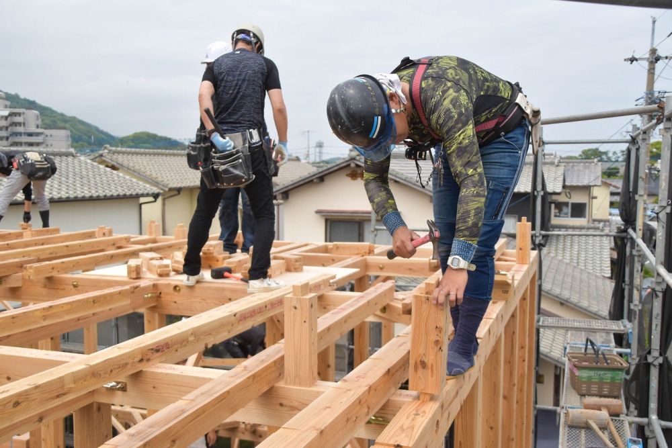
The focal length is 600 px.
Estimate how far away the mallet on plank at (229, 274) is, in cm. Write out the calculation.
Edges: (210, 276), (247, 280)
Actual size ≈ 26.7 cm
Size in pixels = √((247 − 210)² + (280 − 276)²) = 37 px
Depth = focal length × actual size ÷ size in pixels = 600 × 26.7 ÷ 37 = 433.0 cm
